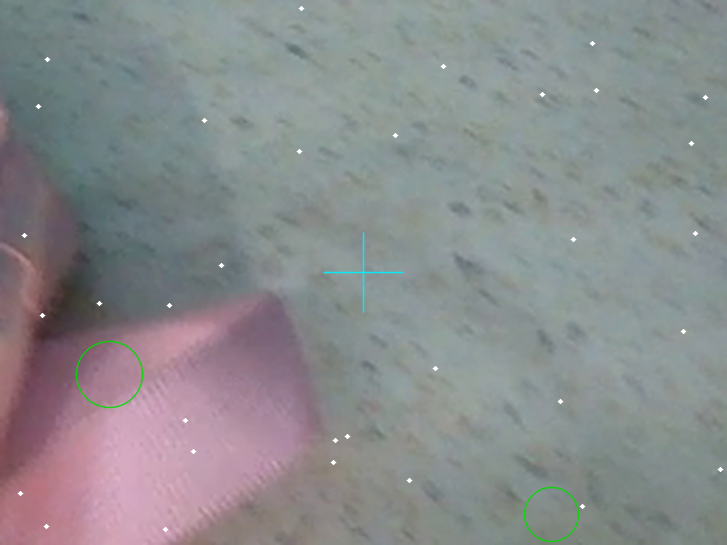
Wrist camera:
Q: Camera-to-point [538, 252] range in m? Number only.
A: 0.234
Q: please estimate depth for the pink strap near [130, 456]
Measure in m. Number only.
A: 0.186
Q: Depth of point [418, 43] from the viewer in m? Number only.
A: 0.279
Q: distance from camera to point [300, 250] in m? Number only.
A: 0.241
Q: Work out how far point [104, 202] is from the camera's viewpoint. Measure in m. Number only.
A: 0.256
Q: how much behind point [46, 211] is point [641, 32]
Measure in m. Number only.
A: 0.058
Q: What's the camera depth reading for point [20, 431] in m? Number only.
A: 0.191
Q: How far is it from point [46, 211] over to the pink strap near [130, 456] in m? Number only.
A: 0.056
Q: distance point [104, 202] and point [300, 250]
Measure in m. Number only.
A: 0.048
